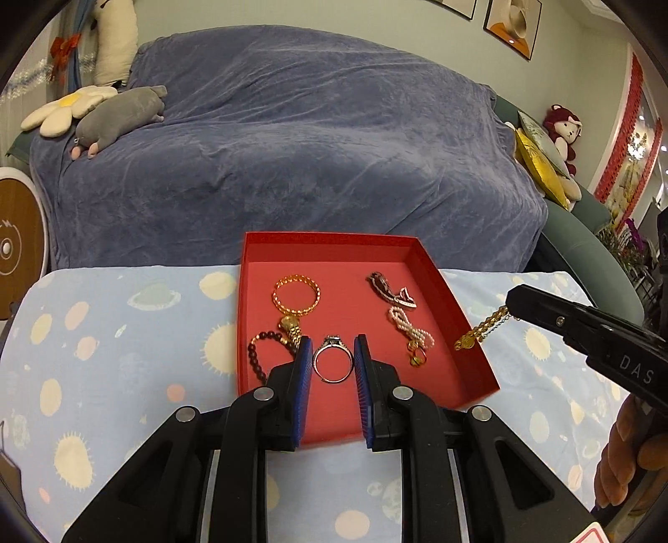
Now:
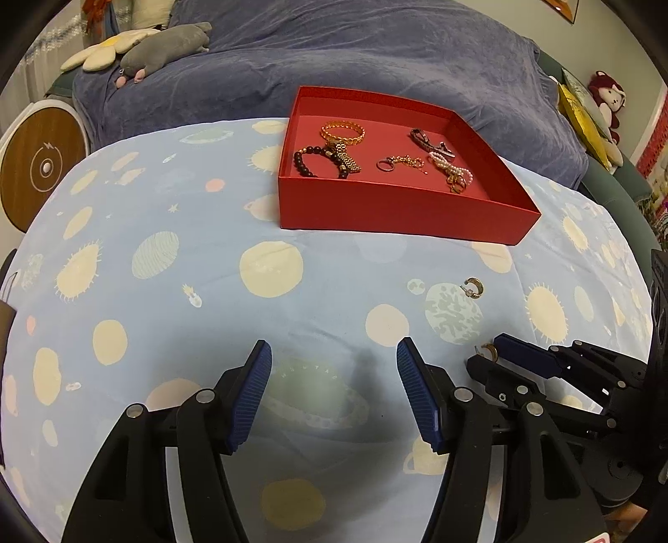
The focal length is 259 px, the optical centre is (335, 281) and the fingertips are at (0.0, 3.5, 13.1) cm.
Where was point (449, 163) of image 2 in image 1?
[409, 324]
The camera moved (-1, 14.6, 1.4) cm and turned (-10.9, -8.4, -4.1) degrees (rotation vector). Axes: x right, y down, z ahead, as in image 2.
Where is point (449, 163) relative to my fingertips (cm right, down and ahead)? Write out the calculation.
In image 1: (409, 324)
Lens distortion: too large to triangulate
Depth by eye ≈ 26.9 cm
Right of the camera ≈ 13.7 cm
Down from the camera ≈ -14.2 cm
From the fingertips = (right, down, depth) − fingertips = (13.7, -14.2, 26.9) − (0.0, 3.5, 13.1) = (13.7, -17.7, 13.8) cm
Would closing now pinch that exact spot? no
